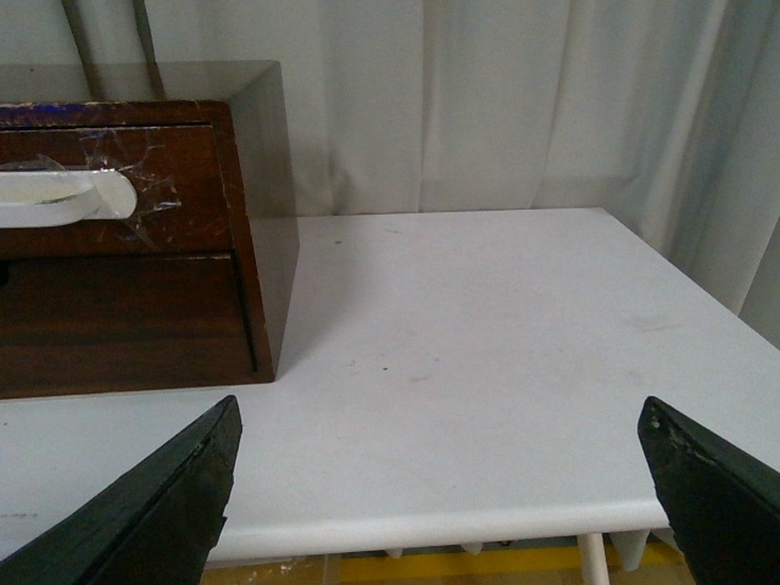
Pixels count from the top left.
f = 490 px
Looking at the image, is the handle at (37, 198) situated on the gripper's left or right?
left

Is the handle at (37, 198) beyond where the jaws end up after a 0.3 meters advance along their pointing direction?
Nope

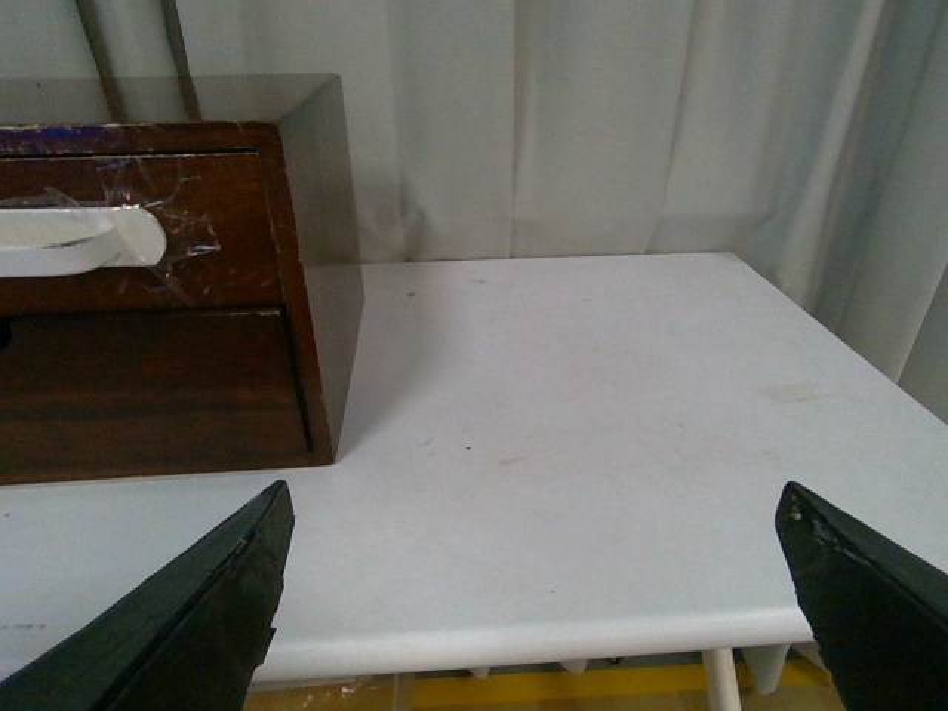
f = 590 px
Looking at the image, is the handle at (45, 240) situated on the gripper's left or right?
left

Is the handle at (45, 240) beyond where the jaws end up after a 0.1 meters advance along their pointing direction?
Yep

